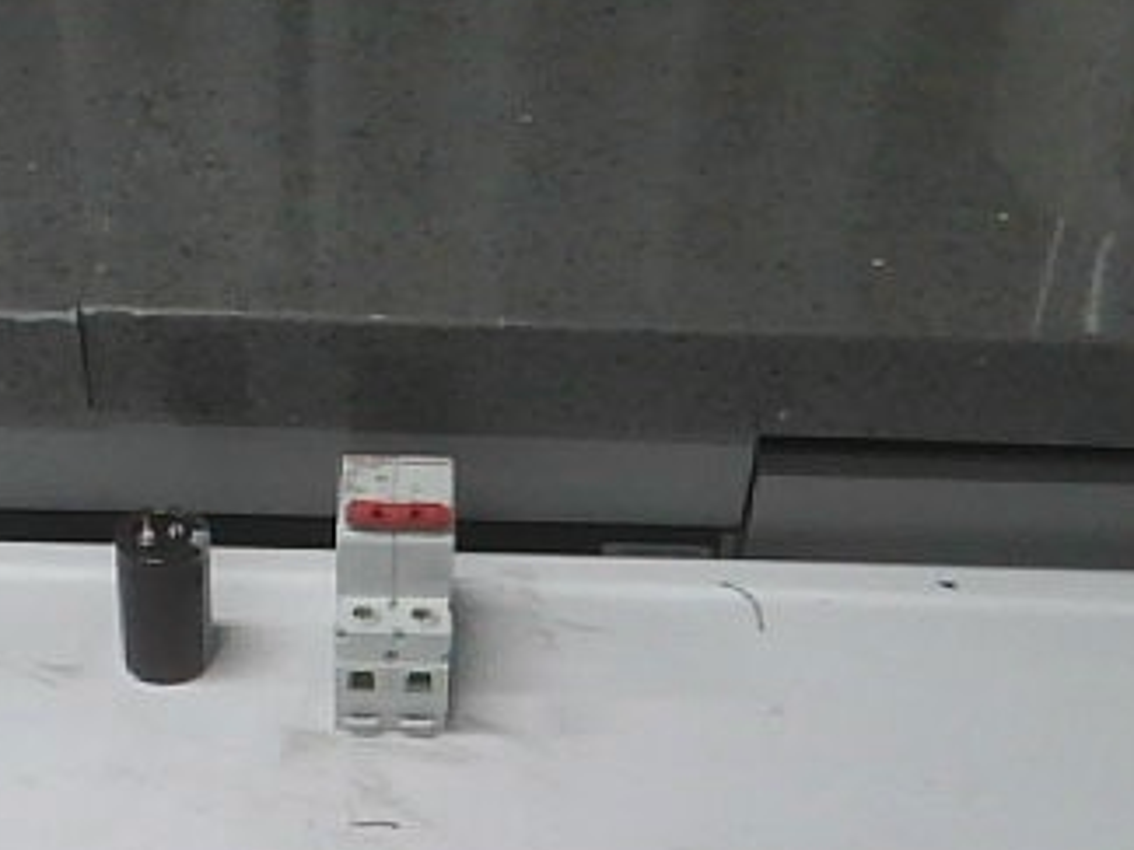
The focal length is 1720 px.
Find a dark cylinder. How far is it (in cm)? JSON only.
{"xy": [162, 543], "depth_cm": 53.3}
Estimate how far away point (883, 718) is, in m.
0.546
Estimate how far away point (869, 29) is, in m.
0.758
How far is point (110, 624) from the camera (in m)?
0.582
